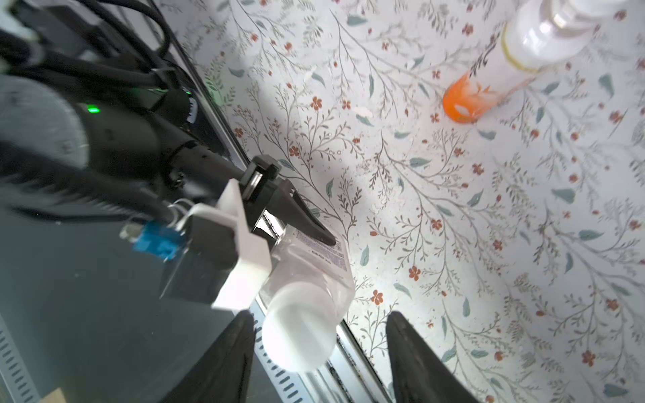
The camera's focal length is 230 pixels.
<question>How far forward along the tool axis does the white cap located at x=299, y=328 sit relative to the gripper's fingertips in inches?</question>
<answer>0.5</answer>
<question>Tell me whether the white cap located at x=299, y=328 is left or right of the end effector.</question>
<answer>left</answer>
